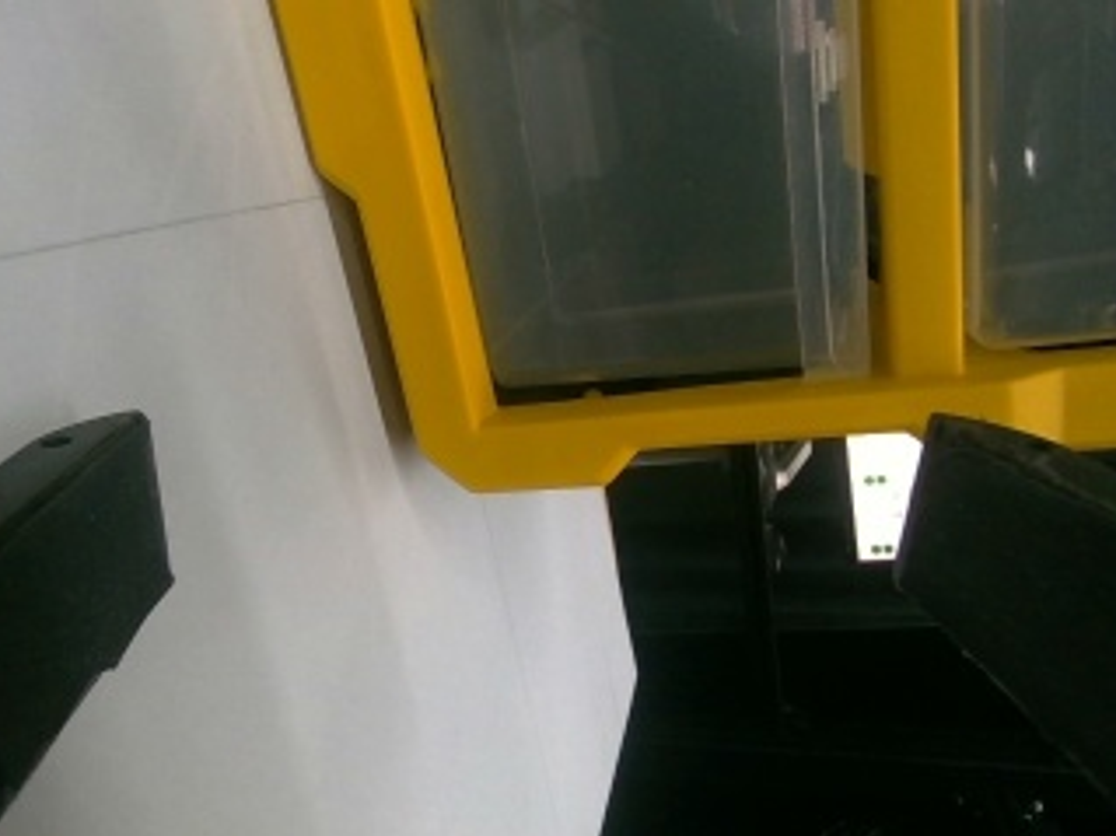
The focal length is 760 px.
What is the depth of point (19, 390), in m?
0.096
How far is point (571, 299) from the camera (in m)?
0.162
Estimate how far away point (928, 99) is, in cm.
12.7
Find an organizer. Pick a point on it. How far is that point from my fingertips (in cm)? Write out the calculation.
Where the fingertips would meet: at (527, 464), depth ≈ 11.2 cm
Organizer: at (638, 246), depth ≈ 15.4 cm
Ahead = object depth - fingertip depth = 15.4 - 11.2 = 4.2 cm
Right of the fingertips ≈ 2.6 cm
Down from the fingertips ≈ -4.1 cm
Distance = √(ahead² + right² + down²) = √(4.2² + 2.6² + (-4.1)²) = 6.4 cm
